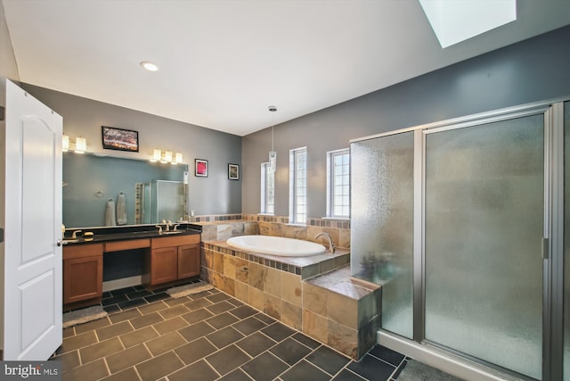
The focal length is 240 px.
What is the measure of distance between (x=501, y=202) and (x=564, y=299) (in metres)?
0.67

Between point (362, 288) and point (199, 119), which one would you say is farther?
point (199, 119)

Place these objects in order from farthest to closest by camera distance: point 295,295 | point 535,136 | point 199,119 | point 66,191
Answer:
point 199,119 > point 66,191 > point 295,295 > point 535,136

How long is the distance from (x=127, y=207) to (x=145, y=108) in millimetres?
1573

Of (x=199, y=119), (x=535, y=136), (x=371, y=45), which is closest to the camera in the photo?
(x=535, y=136)

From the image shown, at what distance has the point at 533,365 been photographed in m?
1.60

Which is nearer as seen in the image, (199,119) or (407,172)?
(407,172)

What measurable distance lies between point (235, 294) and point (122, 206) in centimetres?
222

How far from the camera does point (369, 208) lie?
2459 mm

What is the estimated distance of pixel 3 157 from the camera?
154 cm

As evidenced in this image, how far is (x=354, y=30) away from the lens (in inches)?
76.9

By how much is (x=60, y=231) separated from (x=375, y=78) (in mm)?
3598

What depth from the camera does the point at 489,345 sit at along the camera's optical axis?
5.77 ft

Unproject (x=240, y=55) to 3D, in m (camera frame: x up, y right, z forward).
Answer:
(1.31, -0.44, 2.30)

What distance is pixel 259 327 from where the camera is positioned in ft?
8.27

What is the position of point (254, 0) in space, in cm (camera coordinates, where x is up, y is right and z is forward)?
(133, -21, 165)

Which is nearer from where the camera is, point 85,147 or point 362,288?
point 362,288

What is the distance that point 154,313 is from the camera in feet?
9.25

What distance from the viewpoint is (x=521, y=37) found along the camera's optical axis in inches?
79.4

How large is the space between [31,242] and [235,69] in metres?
2.31

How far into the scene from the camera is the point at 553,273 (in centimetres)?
152

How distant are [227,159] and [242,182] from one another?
61 centimetres

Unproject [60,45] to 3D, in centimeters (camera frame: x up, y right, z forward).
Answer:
(132, -206, 216)
